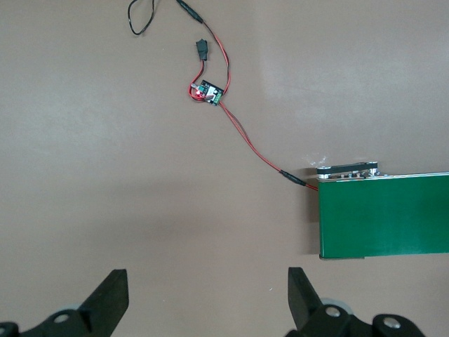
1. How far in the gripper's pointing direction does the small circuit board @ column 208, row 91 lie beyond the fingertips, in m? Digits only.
0.402
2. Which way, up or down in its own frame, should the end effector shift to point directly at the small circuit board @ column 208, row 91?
up
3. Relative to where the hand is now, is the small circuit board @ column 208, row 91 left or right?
left
